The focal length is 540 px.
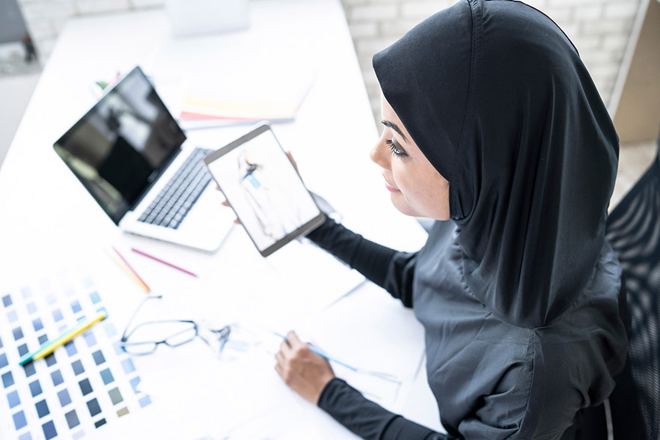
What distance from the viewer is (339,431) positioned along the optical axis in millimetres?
825

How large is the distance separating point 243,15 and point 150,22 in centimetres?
32

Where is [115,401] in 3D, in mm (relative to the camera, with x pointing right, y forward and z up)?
(-339, 853, -287)

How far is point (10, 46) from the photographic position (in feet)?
5.92

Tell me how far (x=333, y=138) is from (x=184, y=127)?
1.23ft

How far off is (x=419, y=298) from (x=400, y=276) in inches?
2.4

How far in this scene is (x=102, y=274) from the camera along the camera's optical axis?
41.0 inches

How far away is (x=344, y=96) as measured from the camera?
1.41 meters

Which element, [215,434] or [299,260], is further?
[299,260]

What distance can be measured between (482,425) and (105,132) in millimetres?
873

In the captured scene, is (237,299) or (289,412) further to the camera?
(237,299)

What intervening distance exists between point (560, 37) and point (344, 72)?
2.92ft

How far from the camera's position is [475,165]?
0.67 metres

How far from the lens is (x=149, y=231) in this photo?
1.10 meters

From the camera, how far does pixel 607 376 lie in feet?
2.54

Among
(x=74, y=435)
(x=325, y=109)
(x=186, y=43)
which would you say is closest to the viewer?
(x=74, y=435)

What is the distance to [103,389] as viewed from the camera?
87cm

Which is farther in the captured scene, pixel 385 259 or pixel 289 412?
pixel 385 259

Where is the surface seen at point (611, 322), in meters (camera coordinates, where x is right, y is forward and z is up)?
(0.42, 0.80, -0.15)

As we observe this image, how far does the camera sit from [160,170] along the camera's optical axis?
1.21m

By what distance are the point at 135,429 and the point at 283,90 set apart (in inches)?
35.5

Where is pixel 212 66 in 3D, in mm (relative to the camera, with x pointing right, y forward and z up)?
(-329, 1517, 432)

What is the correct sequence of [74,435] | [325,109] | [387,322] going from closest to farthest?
1. [74,435]
2. [387,322]
3. [325,109]
